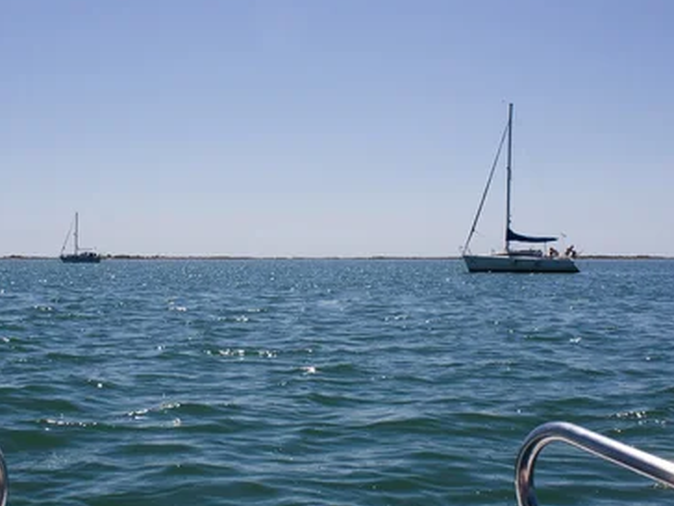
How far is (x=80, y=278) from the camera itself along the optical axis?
55.9 m

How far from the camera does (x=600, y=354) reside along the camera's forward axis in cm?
1242

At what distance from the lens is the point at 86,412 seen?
7171 millimetres

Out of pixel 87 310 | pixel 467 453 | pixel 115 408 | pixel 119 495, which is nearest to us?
pixel 119 495

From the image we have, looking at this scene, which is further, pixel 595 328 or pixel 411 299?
pixel 411 299

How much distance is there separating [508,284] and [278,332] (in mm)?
29172

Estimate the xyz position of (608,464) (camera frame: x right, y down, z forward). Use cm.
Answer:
(221, 173, 598)

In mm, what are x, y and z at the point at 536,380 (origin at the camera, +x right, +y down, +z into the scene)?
(2641, 1712, 9647)

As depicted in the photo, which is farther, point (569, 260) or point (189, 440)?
point (569, 260)

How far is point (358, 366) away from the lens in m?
10.7

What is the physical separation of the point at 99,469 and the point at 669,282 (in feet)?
163

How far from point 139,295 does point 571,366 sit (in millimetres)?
23178

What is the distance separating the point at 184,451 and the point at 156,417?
128 centimetres

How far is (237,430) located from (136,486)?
179 centimetres

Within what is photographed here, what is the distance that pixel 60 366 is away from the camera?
10077 millimetres

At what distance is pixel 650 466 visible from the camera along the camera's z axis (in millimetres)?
1691

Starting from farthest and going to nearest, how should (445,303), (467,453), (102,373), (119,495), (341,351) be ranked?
(445,303) → (341,351) → (102,373) → (467,453) → (119,495)

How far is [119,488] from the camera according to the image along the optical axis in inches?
192

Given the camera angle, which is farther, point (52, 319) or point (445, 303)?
point (445, 303)

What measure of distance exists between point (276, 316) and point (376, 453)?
14349 mm

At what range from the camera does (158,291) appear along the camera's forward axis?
3431 cm

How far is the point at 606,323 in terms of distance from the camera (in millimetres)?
18398

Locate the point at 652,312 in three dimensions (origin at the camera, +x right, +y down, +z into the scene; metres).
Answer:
(9.44, 1.78, 21.97)
